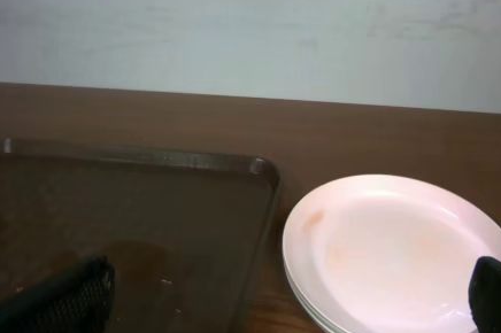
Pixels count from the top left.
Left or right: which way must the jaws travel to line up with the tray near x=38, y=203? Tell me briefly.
Left, that's it.
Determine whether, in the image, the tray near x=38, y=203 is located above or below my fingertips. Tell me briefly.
The tray near x=38, y=203 appears above the fingertips in the image.
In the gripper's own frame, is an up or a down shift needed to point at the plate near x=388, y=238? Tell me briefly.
Move the gripper down.
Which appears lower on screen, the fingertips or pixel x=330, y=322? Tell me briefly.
In the photo, pixel x=330, y=322 appears lower than the fingertips.
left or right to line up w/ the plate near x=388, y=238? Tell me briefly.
Right, as far as I can tell.
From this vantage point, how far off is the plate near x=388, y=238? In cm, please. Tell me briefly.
Close to 33.3cm.
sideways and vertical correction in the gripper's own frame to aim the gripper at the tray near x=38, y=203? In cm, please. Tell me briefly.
Shift 26.8cm to the left and 15.5cm down.
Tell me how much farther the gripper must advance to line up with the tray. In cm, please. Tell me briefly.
25.3cm in the pointing direction.
